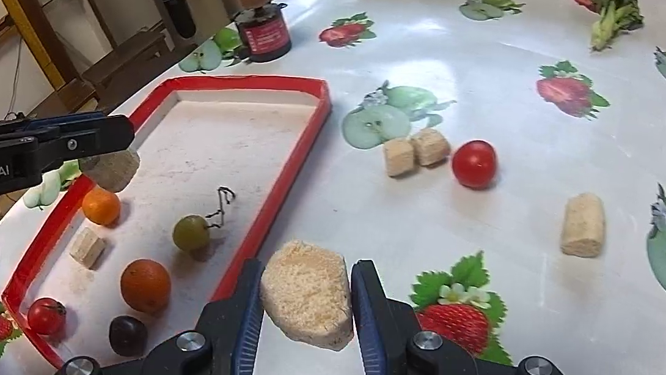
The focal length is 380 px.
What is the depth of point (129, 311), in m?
0.240
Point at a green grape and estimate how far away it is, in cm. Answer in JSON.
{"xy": [190, 233], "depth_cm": 25.4}
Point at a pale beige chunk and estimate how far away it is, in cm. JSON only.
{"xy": [308, 306], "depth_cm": 10.3}
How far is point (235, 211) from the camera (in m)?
0.283
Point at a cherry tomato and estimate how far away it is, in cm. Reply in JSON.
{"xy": [47, 315], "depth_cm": 22.4}
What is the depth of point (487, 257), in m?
0.209
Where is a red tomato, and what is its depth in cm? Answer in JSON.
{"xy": [475, 163], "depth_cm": 23.0}
